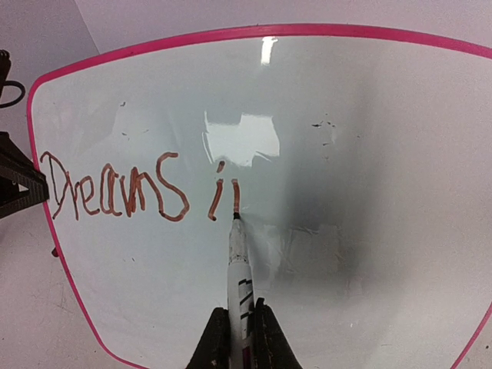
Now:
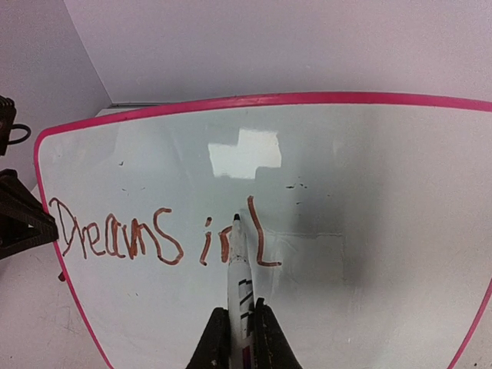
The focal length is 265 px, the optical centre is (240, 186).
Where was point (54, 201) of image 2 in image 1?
[46, 155]
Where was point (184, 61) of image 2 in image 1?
[187, 34]
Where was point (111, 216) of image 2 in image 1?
[107, 166]
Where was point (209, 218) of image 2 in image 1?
[222, 162]
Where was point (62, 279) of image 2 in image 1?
[56, 255]
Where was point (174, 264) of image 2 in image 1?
[178, 221]
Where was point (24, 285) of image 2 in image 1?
[17, 263]
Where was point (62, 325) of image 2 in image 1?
[55, 303]
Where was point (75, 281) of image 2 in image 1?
[65, 247]
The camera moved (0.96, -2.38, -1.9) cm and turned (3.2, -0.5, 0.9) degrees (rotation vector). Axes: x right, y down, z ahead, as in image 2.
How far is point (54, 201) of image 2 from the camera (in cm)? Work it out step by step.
Match in image 1: (46, 155)
Lens distortion: too large to triangulate
Estimated depth ≈ 18.4 cm
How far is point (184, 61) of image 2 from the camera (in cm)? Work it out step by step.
Match in image 1: (187, 34)
Lens distortion: too large to triangulate
Estimated depth ≈ 58.8 cm
